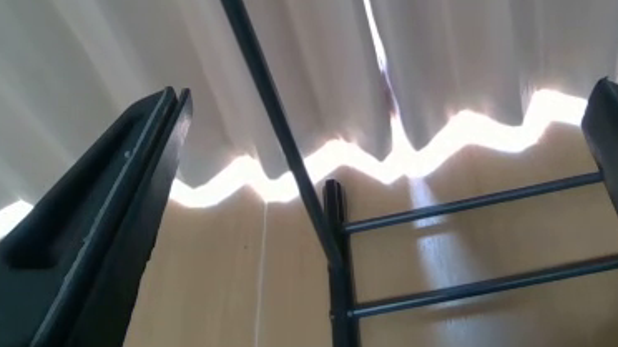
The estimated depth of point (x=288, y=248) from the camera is 41.4 in.
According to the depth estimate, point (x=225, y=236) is 43.9 in from the camera.
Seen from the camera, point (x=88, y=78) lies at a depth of 40.9 in.
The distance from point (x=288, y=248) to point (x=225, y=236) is 5.7 in.
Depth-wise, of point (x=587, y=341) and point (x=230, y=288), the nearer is point (x=587, y=341).
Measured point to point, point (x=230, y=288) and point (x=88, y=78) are 18.5 in apart.
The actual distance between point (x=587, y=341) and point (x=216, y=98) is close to 29.4 in.
